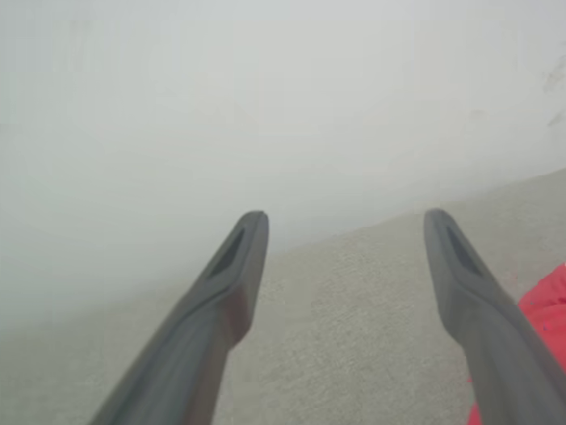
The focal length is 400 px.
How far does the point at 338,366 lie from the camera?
0.29m

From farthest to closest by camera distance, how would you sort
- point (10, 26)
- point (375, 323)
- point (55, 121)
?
point (55, 121), point (10, 26), point (375, 323)

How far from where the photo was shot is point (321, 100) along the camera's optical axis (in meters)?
0.54

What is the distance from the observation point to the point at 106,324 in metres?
0.39

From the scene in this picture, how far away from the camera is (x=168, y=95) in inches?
19.32

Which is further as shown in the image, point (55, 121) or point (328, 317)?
point (55, 121)

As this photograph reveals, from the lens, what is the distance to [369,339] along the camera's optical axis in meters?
0.30

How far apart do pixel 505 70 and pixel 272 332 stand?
57.5 cm

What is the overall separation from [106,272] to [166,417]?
54.4cm

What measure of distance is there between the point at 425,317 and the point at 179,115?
14.41 inches

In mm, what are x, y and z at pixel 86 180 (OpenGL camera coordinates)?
(-226, 38, -508)

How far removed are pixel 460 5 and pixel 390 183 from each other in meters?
0.29

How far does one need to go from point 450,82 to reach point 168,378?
63.4 cm

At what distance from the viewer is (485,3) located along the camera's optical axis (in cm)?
54.7

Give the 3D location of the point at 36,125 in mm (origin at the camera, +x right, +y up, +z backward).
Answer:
(-261, 94, -471)

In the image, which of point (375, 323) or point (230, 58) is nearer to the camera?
point (375, 323)

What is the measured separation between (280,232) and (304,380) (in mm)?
337

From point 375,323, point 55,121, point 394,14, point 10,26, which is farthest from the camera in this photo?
point 394,14

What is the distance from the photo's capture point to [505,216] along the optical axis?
43.9cm

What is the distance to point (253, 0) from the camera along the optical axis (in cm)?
47.0

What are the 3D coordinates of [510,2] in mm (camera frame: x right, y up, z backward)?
(356, 336, -556)

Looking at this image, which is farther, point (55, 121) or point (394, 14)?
point (394, 14)

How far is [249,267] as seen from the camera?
0.293 feet
